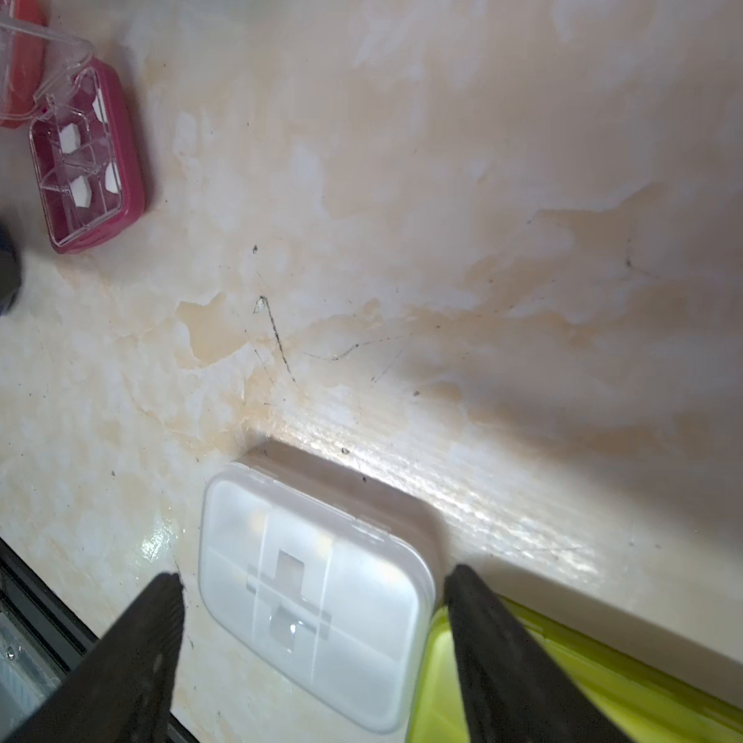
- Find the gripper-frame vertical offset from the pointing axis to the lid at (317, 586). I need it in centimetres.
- 5.0 centimetres down
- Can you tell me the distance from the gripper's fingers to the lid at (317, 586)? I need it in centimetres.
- 6.5 centimetres
